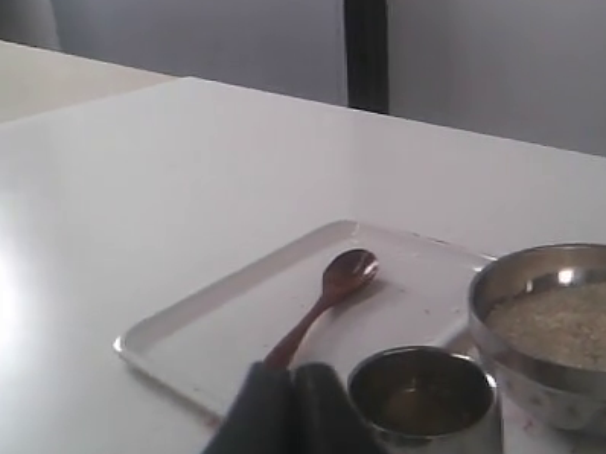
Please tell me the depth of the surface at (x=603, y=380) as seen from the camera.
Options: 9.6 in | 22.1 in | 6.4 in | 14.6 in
14.6 in
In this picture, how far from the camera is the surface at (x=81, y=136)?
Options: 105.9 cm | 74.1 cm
105.9 cm
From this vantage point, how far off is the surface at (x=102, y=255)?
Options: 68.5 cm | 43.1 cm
68.5 cm
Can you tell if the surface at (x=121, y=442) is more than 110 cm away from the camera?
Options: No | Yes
No
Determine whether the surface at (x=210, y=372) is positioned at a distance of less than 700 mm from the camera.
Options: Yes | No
Yes
